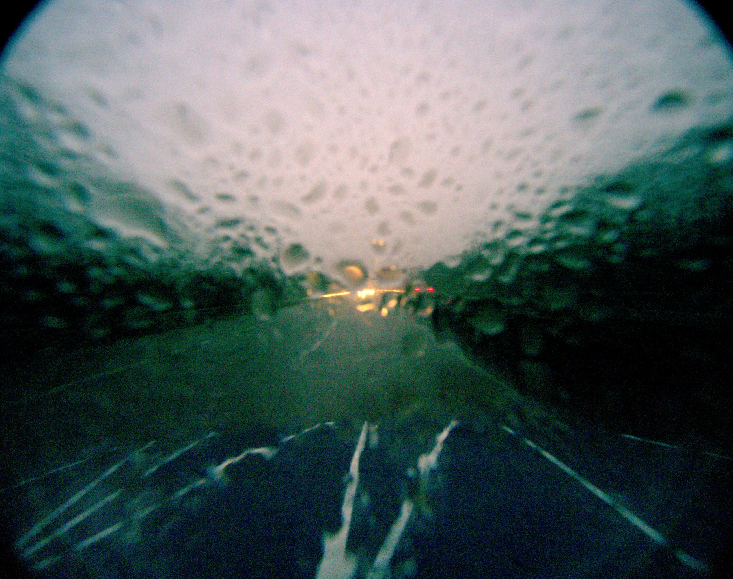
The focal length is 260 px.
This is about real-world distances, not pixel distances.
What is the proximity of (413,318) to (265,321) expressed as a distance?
8.82 meters

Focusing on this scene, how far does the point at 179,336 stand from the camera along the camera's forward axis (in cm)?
1059

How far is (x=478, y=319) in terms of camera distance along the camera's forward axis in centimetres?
935

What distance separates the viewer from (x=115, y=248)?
37022mm

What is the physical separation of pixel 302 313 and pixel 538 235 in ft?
166

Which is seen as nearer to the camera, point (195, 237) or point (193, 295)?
point (195, 237)

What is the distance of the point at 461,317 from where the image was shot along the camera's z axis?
11955 mm

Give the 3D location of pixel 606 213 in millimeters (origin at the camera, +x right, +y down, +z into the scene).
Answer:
(34854, -11525, 37593)

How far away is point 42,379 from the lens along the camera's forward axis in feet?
18.2

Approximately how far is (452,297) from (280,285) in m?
62.7

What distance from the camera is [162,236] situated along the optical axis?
42.1m

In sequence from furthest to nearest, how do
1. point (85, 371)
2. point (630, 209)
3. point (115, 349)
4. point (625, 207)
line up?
1. point (625, 207)
2. point (630, 209)
3. point (115, 349)
4. point (85, 371)

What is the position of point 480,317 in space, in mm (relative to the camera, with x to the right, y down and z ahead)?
(3867, 864, 8887)

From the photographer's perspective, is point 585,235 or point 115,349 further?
point 585,235

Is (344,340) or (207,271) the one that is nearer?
(344,340)

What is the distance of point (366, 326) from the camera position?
35.8ft

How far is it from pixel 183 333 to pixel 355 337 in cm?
863

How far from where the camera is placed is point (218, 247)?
51.8 meters

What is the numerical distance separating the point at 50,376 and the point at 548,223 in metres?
57.3

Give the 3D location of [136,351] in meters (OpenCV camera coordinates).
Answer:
(-7.21, 1.85, 8.03)

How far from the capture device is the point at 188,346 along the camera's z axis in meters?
8.46

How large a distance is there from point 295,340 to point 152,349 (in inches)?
174

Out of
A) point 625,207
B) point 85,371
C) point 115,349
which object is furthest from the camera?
point 625,207
